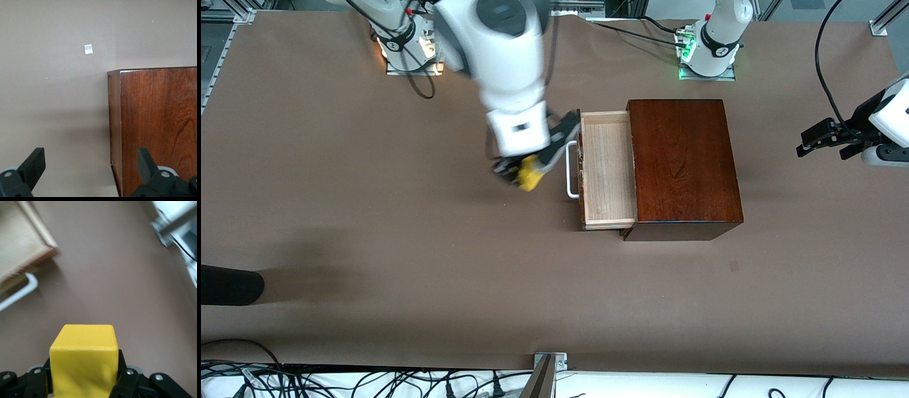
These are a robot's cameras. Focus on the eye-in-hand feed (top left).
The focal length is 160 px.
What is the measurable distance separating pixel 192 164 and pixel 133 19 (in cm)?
45.0

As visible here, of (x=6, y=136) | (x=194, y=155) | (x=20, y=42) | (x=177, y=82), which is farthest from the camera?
(x=6, y=136)

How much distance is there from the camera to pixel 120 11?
0.51m

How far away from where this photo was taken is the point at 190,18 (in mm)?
534

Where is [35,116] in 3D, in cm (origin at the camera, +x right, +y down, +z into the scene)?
(-21.7, 6.2, 53.6)

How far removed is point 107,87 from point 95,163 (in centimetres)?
27.9

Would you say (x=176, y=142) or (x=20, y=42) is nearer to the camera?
(x=176, y=142)

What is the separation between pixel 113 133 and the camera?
1.553ft

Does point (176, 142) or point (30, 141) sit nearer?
point (176, 142)

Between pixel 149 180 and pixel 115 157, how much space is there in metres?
0.38

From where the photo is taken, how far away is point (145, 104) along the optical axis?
34.4 cm

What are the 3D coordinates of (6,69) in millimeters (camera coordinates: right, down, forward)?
(-299, -94, 508)

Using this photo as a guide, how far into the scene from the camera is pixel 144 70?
13.17 inches

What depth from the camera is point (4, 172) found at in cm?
10.9

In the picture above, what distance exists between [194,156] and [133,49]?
355mm

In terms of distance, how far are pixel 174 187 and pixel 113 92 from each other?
13.60 inches

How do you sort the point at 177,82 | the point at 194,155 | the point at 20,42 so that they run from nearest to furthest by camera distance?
the point at 177,82 < the point at 194,155 < the point at 20,42

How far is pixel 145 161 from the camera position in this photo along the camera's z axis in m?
0.13

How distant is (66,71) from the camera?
0.52m

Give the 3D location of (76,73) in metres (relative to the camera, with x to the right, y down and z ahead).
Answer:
(-0.073, -0.082, 0.528)

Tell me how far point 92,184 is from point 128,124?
1.207ft

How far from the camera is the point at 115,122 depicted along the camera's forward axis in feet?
1.40
